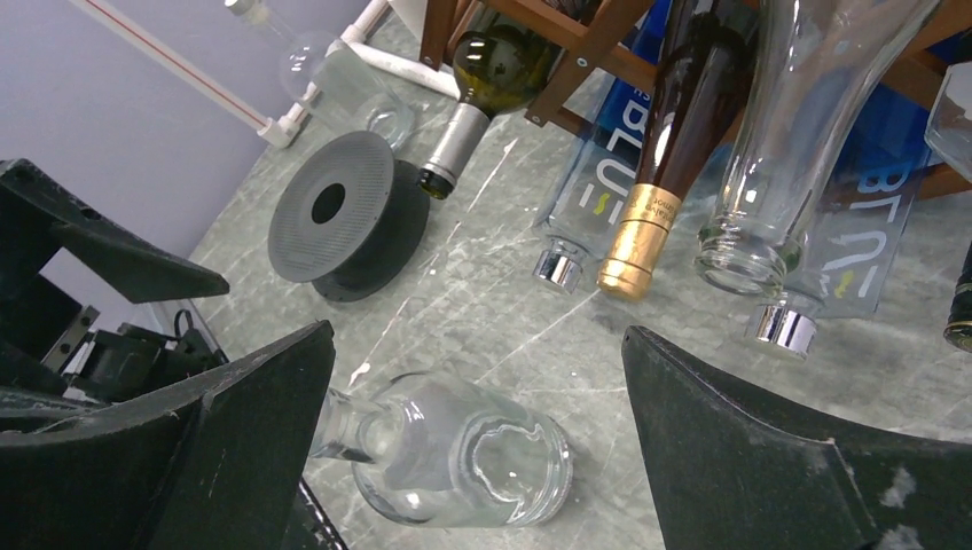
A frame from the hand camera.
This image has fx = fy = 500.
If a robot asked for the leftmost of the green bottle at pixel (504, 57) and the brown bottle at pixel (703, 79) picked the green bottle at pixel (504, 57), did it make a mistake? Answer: No
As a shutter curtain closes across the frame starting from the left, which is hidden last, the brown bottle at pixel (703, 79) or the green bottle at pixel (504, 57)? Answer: The brown bottle
